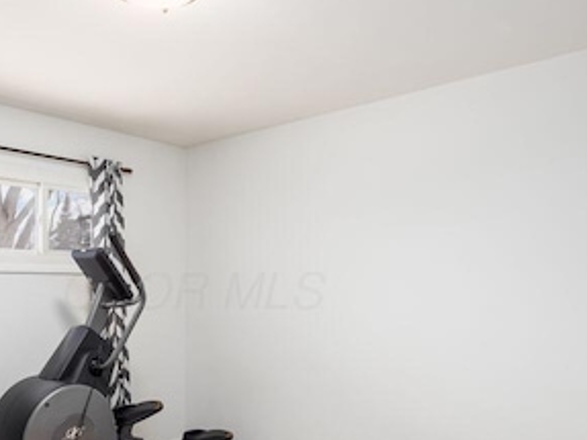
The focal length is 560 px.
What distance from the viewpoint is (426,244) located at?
3367mm

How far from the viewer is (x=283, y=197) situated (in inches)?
156

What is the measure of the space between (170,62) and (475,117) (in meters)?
1.63

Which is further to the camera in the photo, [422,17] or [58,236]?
[58,236]

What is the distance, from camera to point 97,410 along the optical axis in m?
2.83

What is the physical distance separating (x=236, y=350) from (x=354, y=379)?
3.17ft

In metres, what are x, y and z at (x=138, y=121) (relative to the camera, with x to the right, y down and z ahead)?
(-1.08, -0.66, 3.81)

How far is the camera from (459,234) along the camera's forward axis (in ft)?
10.7

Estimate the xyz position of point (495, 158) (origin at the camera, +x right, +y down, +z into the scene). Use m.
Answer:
(0.99, -0.29, 3.20)

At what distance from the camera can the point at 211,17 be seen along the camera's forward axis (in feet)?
7.96

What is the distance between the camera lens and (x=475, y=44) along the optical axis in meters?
2.90

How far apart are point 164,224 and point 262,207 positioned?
2.66 feet

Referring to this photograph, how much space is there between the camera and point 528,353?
2.99m

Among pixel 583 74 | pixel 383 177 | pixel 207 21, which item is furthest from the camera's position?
pixel 383 177

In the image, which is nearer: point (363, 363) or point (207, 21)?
point (207, 21)

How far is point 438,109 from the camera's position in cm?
341

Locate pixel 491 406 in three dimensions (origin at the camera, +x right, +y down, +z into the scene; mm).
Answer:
(993, 983, 3052)

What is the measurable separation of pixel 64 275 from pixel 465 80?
264 centimetres

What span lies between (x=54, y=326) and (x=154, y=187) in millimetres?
1344

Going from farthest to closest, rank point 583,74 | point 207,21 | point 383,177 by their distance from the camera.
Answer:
point 383,177 → point 583,74 → point 207,21

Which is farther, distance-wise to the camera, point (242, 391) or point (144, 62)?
point (242, 391)

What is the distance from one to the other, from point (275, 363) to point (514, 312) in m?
1.56

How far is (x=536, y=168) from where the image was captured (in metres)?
3.07
